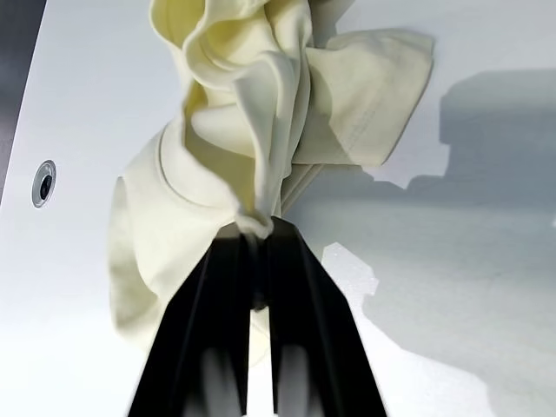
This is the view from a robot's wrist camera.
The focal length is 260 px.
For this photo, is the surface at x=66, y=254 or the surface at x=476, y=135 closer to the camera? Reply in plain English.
Should be the surface at x=476, y=135.
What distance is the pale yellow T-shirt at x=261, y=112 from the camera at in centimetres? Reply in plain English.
10.2 centimetres, roughly.
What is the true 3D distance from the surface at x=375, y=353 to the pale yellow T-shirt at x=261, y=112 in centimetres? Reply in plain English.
12.1 centimetres or so.
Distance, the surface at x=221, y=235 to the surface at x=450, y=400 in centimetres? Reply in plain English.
Straight line: 11.8 centimetres.
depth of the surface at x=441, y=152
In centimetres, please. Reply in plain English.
Estimated at 12.4 centimetres.
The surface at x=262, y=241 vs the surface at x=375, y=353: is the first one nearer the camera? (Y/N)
Y.
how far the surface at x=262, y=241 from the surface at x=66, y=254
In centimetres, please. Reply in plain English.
Roughly 31.8 centimetres in a straight line.
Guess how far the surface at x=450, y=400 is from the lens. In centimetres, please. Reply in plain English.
It's 10.9 centimetres away.
